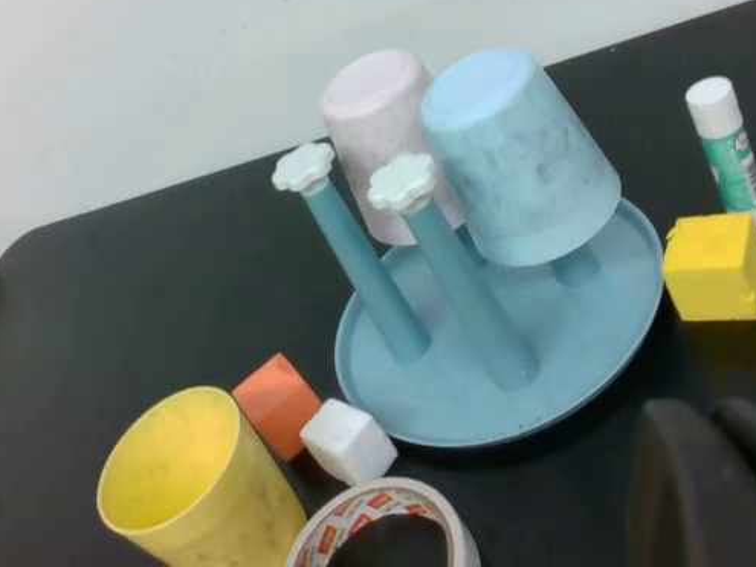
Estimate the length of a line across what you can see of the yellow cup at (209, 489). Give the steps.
Physical span: about 6.3 cm
Edges: (132, 540), (268, 452)
Span in pixels = sqrt((268 - 132)^2 + (540 - 452)^2) = 162 px
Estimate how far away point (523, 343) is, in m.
0.405
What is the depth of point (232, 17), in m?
0.634
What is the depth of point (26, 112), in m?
0.756
